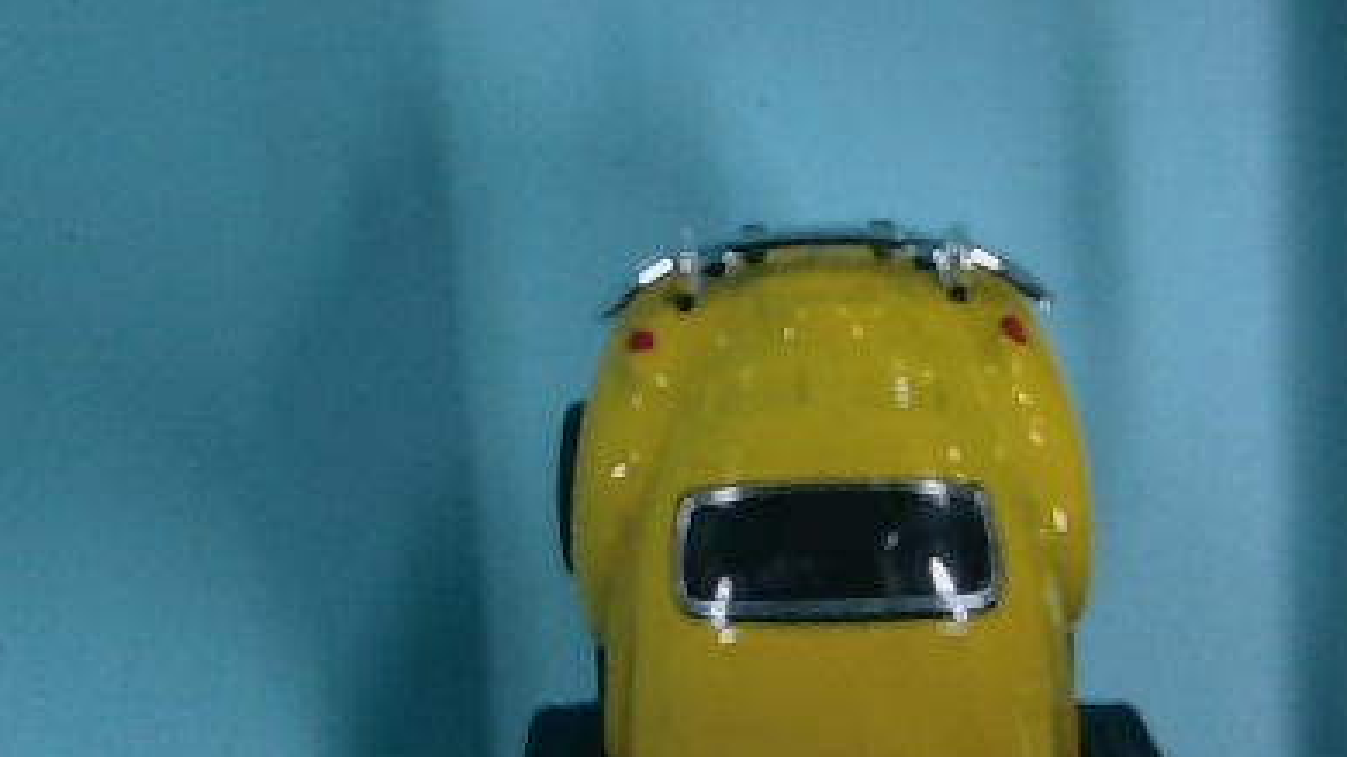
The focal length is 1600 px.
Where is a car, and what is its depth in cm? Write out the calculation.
Pixel: (827, 496)
Edges: (592, 636), (1068, 636)
Apparent size = 1068 - 592 = 476 px
Actual size ≈ 4.1 cm
Depth = focal length · actual size / apparent size = 1600 · 4.1 / 476 = 13.8 cm
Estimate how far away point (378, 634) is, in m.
0.190
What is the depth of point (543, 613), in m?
0.190
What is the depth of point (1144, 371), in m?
0.187
